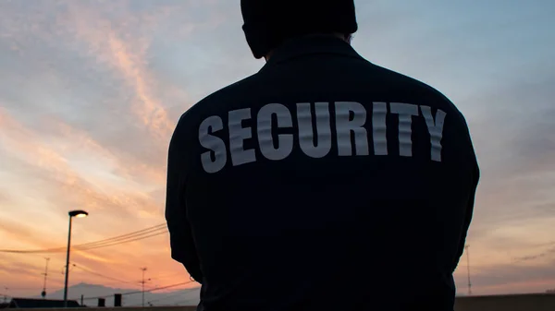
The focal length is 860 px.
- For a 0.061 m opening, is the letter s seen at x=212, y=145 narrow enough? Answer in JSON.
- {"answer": true}
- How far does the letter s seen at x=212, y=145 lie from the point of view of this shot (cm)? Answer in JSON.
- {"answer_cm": 150.7}
